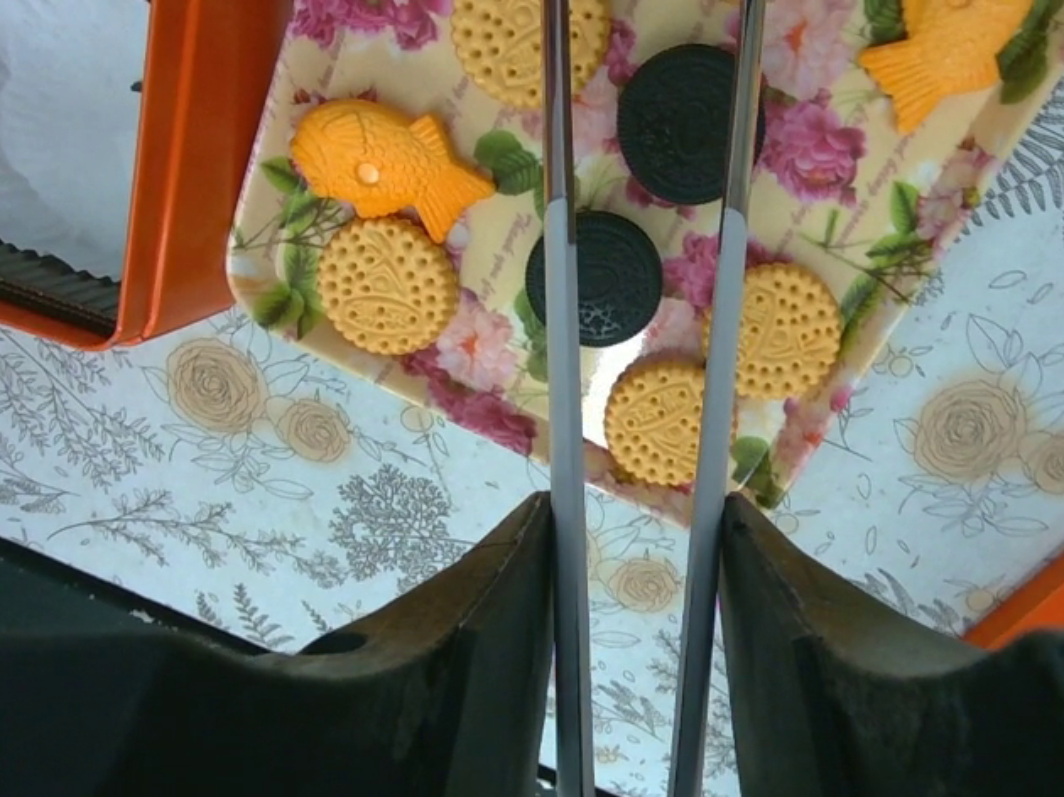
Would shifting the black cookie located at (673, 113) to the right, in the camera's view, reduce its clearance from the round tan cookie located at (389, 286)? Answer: No.
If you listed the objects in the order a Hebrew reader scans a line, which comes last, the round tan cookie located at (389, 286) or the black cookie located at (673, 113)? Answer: The round tan cookie.
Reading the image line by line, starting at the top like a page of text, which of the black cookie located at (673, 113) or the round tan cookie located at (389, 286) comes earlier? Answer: The black cookie.
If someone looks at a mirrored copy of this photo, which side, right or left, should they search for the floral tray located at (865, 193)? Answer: Left.
